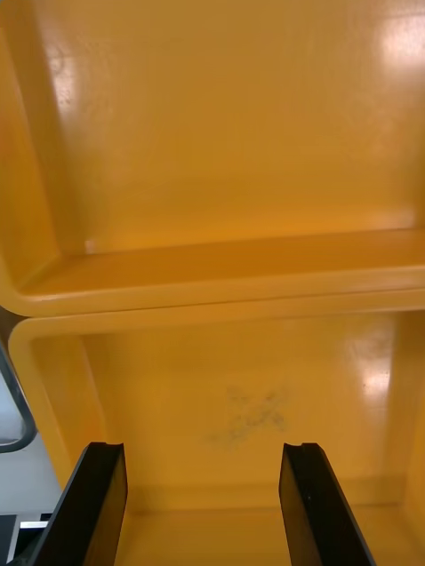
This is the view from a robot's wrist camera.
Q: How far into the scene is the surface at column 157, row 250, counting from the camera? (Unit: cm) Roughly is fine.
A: About 27 cm.
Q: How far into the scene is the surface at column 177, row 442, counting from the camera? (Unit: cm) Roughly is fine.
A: About 35 cm.
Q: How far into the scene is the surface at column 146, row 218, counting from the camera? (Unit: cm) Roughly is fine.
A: About 26 cm.
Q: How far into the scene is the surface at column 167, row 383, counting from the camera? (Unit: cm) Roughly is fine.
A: About 32 cm.
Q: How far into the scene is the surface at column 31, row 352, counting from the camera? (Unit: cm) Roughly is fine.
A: About 23 cm.
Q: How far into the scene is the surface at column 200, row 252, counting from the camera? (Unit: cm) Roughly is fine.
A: About 26 cm.
